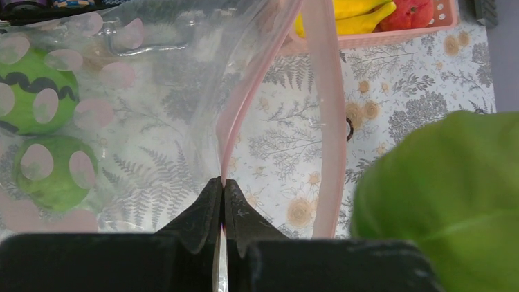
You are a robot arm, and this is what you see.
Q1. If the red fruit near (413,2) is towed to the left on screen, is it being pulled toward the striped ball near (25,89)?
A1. Yes.

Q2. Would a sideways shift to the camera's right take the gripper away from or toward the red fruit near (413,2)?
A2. Toward.

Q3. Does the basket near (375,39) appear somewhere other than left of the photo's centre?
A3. Yes.

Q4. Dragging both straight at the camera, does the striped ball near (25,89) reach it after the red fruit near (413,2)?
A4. No.

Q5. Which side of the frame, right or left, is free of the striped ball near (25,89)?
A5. Right.

